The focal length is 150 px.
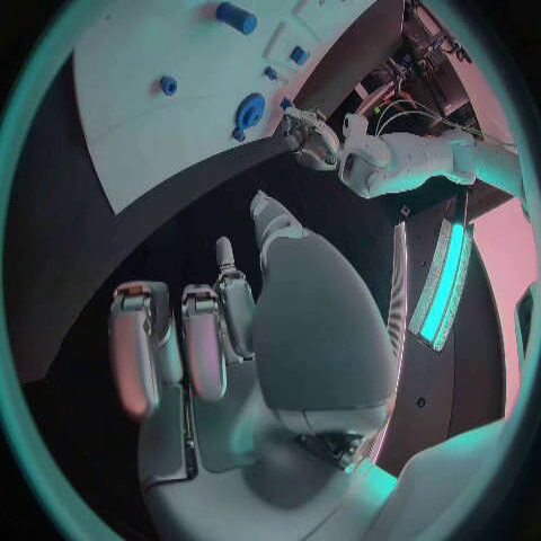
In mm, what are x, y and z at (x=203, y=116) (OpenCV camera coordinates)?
(-88, -173, 160)

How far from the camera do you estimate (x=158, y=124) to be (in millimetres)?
116

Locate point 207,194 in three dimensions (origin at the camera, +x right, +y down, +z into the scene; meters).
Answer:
(-0.157, -0.164, 0.373)

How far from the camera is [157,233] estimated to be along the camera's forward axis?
0.958ft

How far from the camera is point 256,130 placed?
0.288 m

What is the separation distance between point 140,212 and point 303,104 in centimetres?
44.9

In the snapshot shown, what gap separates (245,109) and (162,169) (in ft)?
0.496

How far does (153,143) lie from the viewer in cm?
13.1

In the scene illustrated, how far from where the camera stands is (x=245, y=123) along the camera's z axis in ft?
0.721

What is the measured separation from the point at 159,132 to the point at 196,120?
0.055m

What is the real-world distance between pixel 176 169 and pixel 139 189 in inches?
2.64

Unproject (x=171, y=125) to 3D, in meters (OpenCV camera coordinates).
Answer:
(-0.116, -0.143, 0.133)

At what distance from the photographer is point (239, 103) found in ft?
0.607

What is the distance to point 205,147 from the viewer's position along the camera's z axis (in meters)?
0.218

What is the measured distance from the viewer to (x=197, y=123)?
16.3 cm

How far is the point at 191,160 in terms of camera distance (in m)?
0.216

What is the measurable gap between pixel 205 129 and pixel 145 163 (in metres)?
0.098
